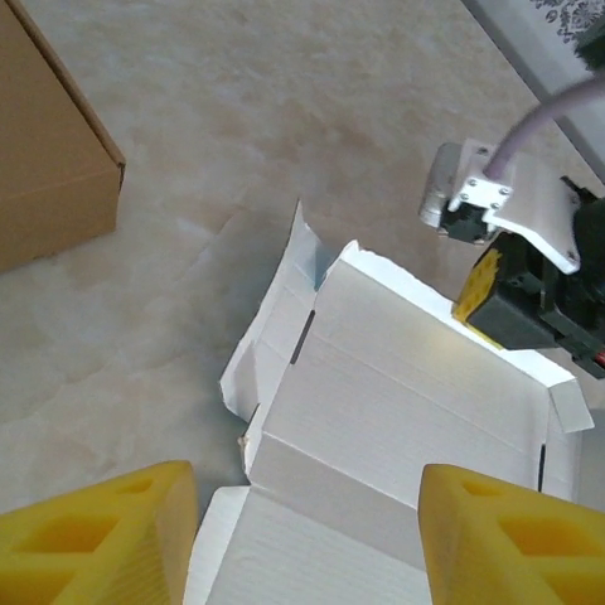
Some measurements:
[INFO] TCP delta to the box at (17,167): left: 127 mm, up: 33 mm, forward: 148 mm
